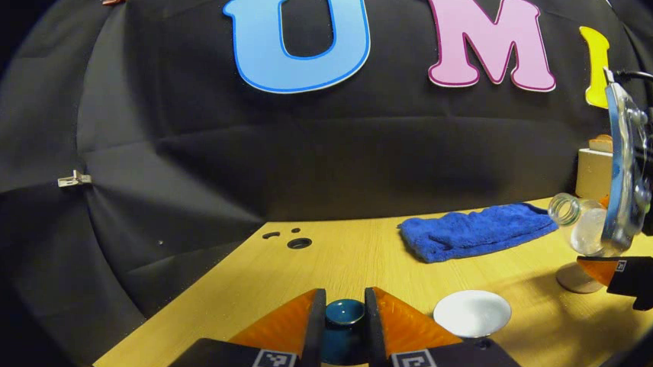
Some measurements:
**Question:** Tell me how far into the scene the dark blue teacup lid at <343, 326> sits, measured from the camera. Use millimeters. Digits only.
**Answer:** 106

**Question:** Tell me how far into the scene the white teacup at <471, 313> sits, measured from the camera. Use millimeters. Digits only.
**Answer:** 187

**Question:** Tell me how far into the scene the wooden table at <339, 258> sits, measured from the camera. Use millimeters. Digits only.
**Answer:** 444

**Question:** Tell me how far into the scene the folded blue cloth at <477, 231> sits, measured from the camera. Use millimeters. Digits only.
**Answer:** 389

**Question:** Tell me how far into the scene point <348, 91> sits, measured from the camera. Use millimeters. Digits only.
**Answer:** 458

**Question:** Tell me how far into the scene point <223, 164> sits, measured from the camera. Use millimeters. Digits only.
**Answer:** 562

